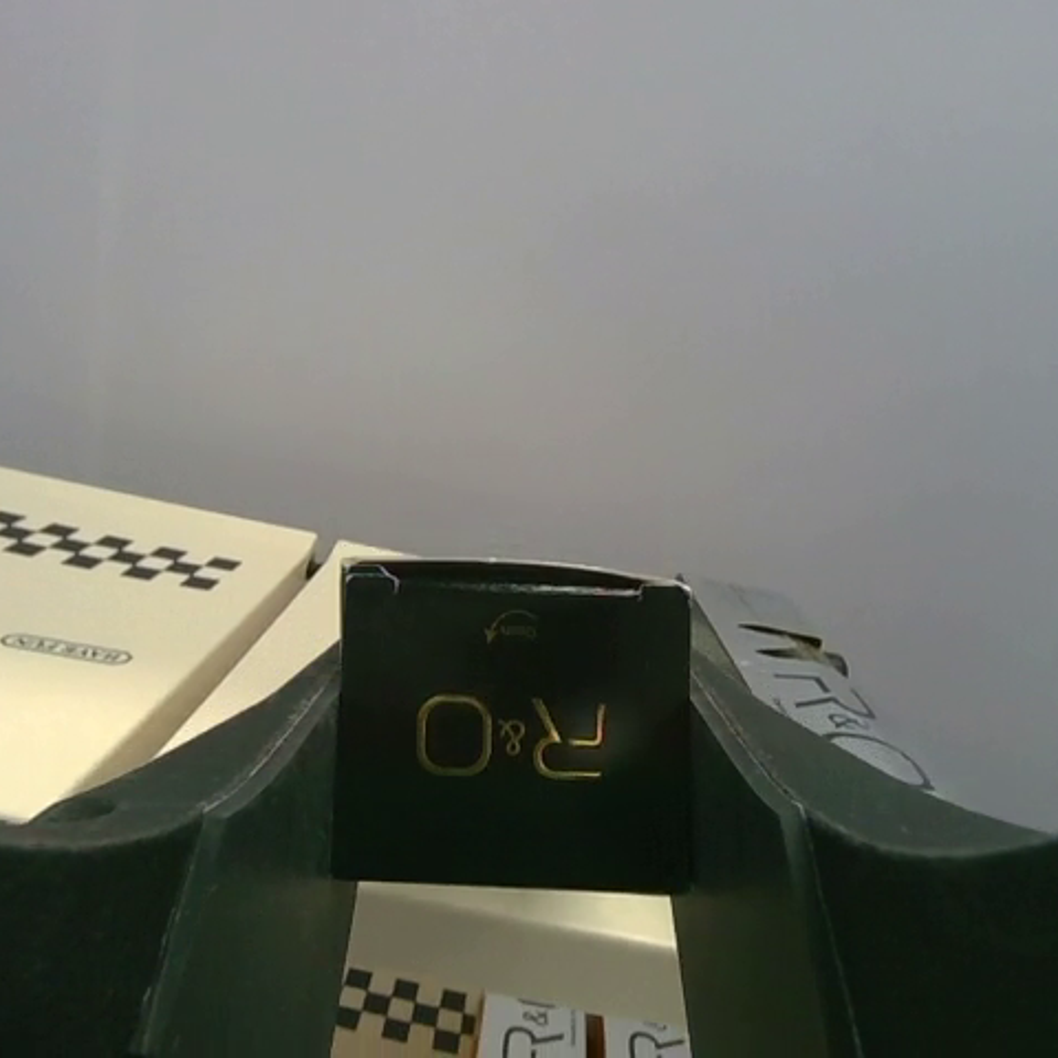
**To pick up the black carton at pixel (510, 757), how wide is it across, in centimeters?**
The true width of the black carton at pixel (510, 757) is 4.2 centimeters.

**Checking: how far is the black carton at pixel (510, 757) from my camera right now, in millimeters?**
The black carton at pixel (510, 757) has a depth from the camera of 111 millimeters.

